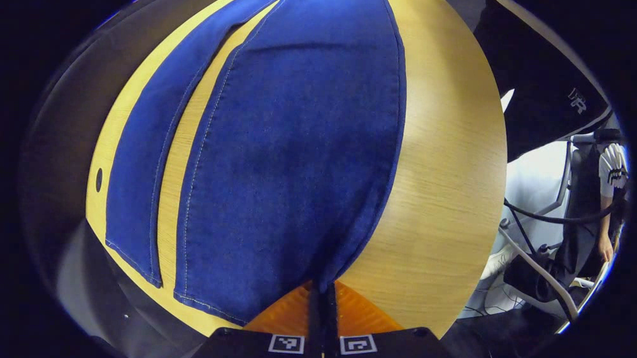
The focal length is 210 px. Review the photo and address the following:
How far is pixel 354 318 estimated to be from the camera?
0.08 m

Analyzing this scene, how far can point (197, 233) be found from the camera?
0.15 metres

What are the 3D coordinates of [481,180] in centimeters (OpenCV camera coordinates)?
(12.6, -0.1, 12.0)

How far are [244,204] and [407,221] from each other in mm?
120

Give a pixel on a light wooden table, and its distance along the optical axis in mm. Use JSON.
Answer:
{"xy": [452, 168], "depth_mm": 126}

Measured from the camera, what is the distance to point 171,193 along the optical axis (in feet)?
0.55

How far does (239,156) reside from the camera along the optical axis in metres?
0.15

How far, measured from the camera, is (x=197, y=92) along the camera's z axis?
7.09 inches

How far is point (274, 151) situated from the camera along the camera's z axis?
5.79 inches

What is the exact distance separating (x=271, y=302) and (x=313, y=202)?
0.320 ft

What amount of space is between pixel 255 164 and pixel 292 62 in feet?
0.36

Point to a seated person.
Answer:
(602, 206)

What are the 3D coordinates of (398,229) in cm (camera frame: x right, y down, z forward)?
(5.5, 3.9, 12.8)

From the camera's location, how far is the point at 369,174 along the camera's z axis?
0.13 meters

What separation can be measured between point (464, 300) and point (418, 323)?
0.146ft

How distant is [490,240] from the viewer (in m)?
0.11
